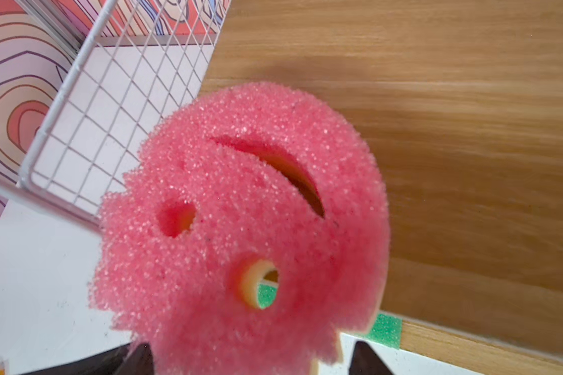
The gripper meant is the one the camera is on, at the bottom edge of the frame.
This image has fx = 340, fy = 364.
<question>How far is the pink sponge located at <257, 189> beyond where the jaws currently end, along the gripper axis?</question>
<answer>3.7 cm</answer>
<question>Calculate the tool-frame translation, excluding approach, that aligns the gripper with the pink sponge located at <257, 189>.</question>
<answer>right 0.2 cm, then up 3.0 cm</answer>
